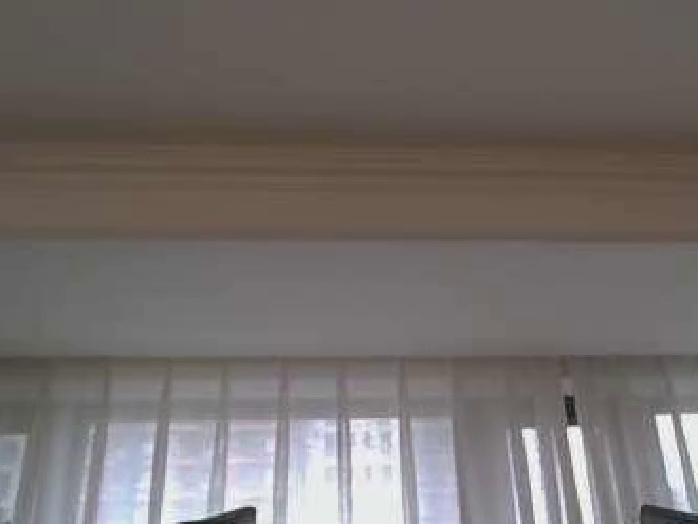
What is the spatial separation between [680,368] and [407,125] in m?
1.496

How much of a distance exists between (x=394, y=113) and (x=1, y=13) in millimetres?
821

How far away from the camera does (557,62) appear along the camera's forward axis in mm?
1800

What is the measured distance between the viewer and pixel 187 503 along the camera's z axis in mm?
2462

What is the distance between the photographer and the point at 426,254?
2.017 m

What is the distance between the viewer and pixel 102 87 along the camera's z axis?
185.5 cm

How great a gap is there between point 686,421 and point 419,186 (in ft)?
4.610

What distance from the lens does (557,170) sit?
202.5 cm

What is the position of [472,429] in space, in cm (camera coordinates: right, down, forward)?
(40.2, 54.4, 264.6)

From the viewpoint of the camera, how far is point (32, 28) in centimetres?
171.2

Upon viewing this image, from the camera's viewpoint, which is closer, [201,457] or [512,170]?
[512,170]

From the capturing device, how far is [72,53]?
1.769m

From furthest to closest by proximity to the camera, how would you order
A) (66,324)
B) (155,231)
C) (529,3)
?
(66,324)
(155,231)
(529,3)

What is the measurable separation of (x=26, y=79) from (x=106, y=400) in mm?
1166

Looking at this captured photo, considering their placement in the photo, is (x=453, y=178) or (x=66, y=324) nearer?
(x=453, y=178)

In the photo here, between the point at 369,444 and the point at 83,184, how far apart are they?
118.6 cm

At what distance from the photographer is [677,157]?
2.052 m

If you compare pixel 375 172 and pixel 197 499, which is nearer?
pixel 375 172

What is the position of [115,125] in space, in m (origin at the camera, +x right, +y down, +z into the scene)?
(-0.527, -0.307, 1.964)

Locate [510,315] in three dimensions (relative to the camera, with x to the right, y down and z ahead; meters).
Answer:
(0.461, 0.153, 2.342)

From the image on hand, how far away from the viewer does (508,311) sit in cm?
231.3

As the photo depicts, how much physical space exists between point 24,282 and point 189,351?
58.4 centimetres

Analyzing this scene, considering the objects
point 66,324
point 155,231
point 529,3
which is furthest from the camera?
point 66,324
